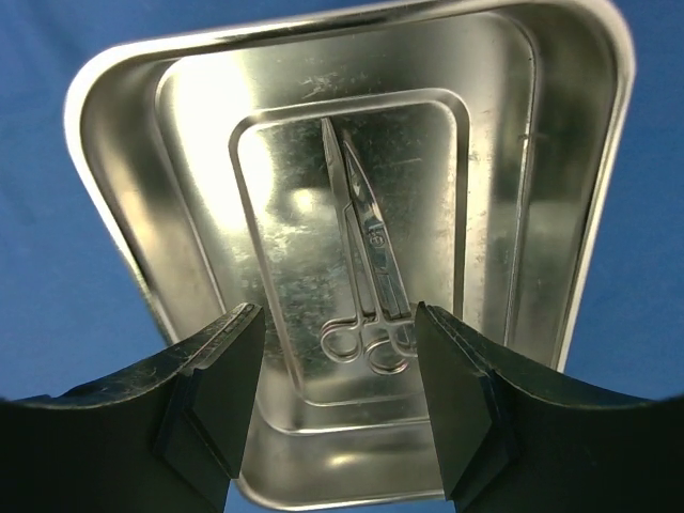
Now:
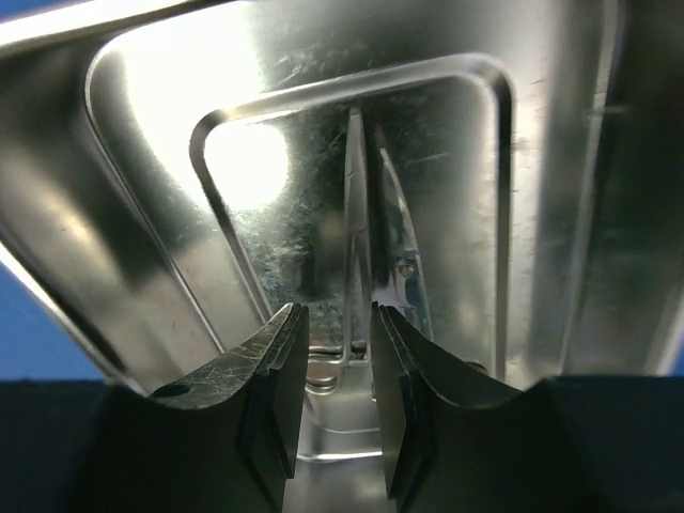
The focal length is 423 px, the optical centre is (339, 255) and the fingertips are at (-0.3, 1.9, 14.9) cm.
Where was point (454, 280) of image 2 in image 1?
[422, 262]
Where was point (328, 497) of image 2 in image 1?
[306, 466]
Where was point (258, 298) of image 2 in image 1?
[264, 270]
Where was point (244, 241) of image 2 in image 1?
[260, 220]
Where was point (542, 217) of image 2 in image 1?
[490, 213]
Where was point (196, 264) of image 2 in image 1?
[216, 238]
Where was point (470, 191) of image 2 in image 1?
[437, 189]
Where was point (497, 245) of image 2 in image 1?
[455, 234]
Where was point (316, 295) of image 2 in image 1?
[312, 270]
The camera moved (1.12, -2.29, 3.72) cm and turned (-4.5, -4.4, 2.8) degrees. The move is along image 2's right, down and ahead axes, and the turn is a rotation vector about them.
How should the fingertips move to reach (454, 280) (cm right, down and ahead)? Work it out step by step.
Match in image 1: (422, 262)
Lens distortion: small
With the camera's turn undone = (422, 262) rotated by (4.5, 4.4, -2.8) degrees = (456, 224)
Parallax in y = 224 − 280 = -56 px
Pixels from centre = 224 − 255 = -31 px
Depth = (focal length × move down − pixels from centre × move ahead) / parallax = (423 × (-2.29) − (-31) × 3.72) / (-56) = (-968.67 − (-115.32)) / (-56) = -853.35 / (-56) = 15.2 cm
Right of the camera = (x − centre x) × depth / focal length = (454 − 339) × 15.2 / 423 = 4.1 cm
Down from the camera = (y − centre y) × depth / focal length = (280 − 255) × 15.2 / 423 = 0.9 cm
From the fingertips = (right, down, depth) − fingertips = (4.1, 0.9, 15.2) − (-0.3, 1.9, 14.9) = (4.4, -1.0, 0.3) cm
Between the fingers? maybe
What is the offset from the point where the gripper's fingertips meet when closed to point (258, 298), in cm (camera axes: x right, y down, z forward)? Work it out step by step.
Match in image 1: (264, 270)
Lens distortion: small
With the camera's turn undone = (264, 270) rotated by (4.5, 4.4, -2.8) degrees = (297, 240)
Parallax in y = 240 − 298 = -58 px
Pixels from centre = 240 − 255 = -15 px
Depth = (focal length × move down − pixels from centre × move ahead) / parallax = (423 × (-2.29) − (-15) × 3.72) / (-58) = (-968.67 − (-55.8)) / (-58) = -912.87 / (-58) = 15.7 cm
Right of the camera = (x − centre x) × depth / focal length = (258 − 339) × 15.7 / 423 = -3.0 cm
Down from the camera = (y − centre y) × depth / focal length = (298 − 255) × 15.7 / 423 = 1.6 cm
From the fingertips = (right, down, depth) − fingertips = (-3.0, 1.6, 15.7) − (-0.3, 1.9, 14.9) = (-2.7, -0.3, 0.8) cm
Between the fingers? maybe
